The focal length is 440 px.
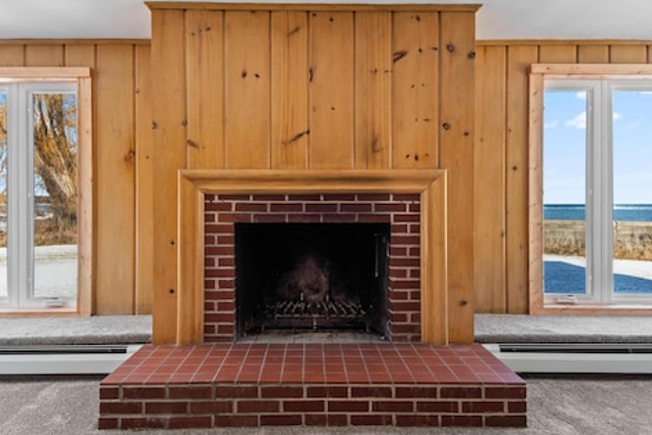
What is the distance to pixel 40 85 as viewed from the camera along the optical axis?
3.18 m

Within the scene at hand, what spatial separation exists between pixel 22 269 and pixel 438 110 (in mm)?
3109

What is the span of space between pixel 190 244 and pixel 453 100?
1.78 meters

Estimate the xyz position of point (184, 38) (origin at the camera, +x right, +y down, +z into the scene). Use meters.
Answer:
(-0.83, -1.06, 2.55)

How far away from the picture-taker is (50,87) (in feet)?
10.4

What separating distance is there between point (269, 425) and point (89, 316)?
1.81 metres

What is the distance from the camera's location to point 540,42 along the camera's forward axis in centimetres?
326

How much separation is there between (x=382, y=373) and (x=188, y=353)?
3.48ft

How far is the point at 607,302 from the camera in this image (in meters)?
3.36

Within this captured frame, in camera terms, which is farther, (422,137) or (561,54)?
(561,54)

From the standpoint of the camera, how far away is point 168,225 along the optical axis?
259cm

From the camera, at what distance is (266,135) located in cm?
259

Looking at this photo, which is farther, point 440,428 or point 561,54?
point 561,54

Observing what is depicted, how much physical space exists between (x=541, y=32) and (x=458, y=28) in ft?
2.84

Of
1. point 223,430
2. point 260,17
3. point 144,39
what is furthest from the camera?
point 144,39

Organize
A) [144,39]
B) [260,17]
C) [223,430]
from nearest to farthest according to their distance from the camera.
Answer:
[223,430] → [260,17] → [144,39]

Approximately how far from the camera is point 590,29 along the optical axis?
305 centimetres

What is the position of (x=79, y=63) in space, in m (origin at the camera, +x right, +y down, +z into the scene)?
(-1.80, -1.13, 3.15)

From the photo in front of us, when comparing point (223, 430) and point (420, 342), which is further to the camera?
point (420, 342)

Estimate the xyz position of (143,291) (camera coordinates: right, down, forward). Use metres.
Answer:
(-1.36, 0.55, 3.24)

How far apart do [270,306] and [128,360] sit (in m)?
0.98

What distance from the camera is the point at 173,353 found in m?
2.43

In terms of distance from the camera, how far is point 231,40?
257 cm
